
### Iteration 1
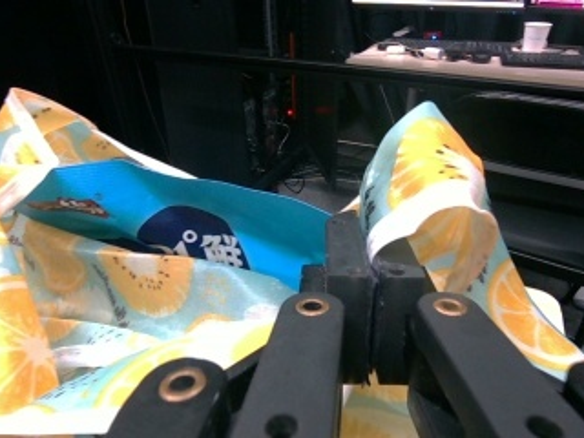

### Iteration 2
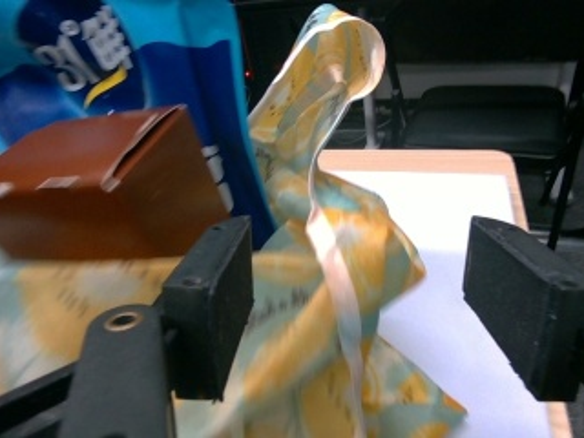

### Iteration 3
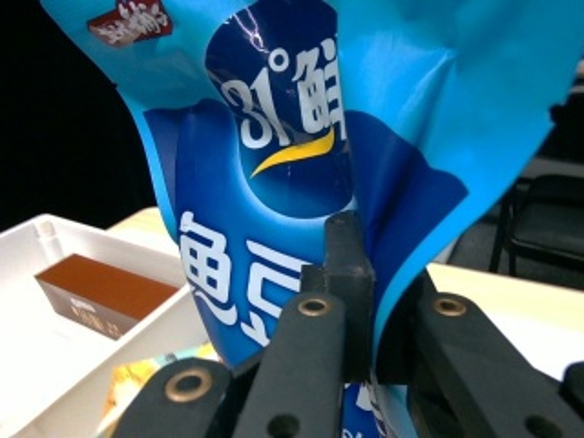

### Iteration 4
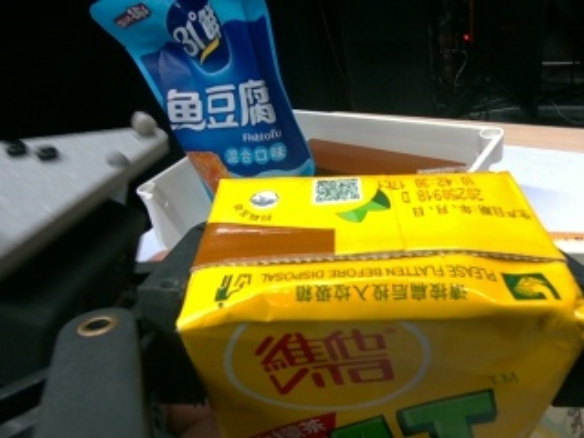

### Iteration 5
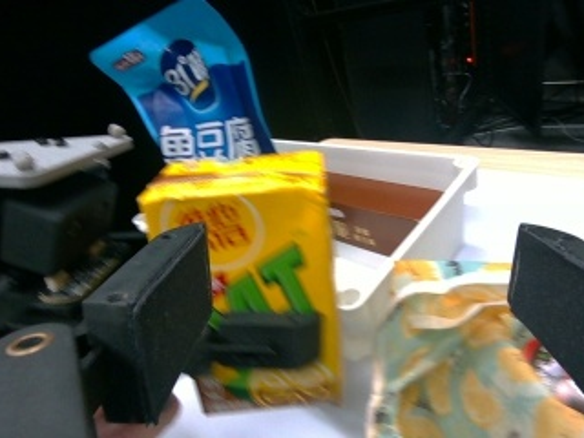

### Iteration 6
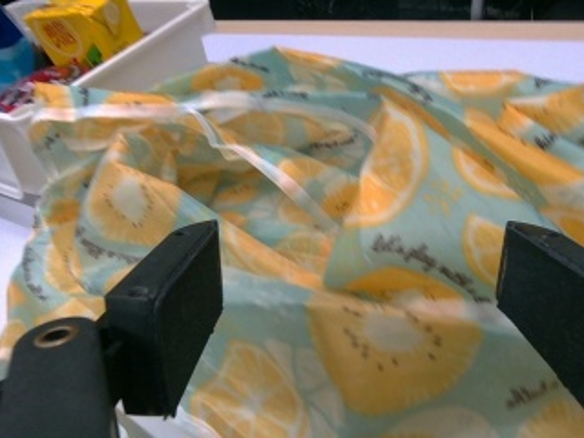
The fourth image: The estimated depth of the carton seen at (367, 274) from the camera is 6 cm.
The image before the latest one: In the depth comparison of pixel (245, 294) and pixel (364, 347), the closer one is pixel (245, 294).
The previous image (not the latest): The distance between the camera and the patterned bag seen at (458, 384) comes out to 19 cm.
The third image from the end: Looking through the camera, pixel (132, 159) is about 10 cm away.
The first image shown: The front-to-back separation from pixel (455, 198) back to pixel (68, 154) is 11 cm.
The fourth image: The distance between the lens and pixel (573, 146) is 40 cm.
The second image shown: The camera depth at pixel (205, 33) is 16 cm.
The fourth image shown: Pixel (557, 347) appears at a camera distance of 6 cm.
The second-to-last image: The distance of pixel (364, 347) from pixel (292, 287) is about 14 cm.
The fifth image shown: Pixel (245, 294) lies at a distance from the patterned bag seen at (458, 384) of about 12 cm.
